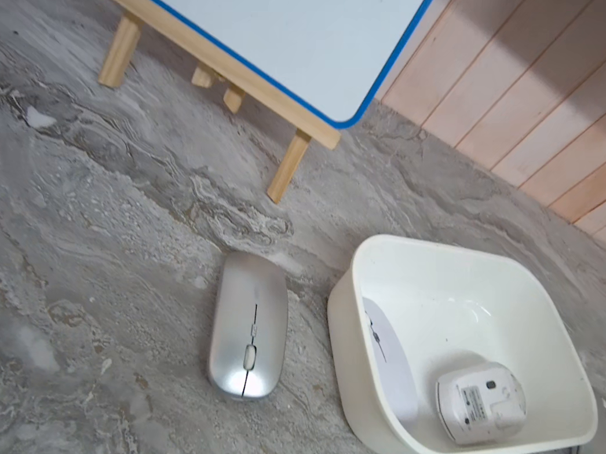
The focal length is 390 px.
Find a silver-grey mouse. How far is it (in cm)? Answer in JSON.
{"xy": [250, 312], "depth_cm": 28.2}
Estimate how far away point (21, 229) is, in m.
0.263
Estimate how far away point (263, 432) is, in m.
0.270
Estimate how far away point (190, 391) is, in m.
0.262
